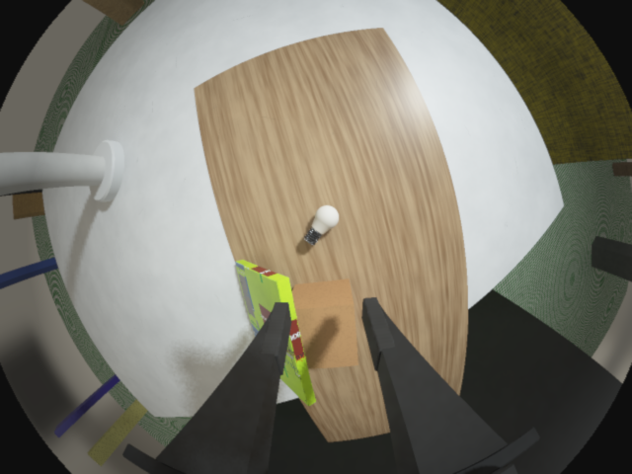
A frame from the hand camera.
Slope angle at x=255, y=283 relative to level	47°
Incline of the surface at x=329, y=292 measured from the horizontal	90°
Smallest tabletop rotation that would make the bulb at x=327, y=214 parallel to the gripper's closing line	50°
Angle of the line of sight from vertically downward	10°
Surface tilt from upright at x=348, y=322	90°
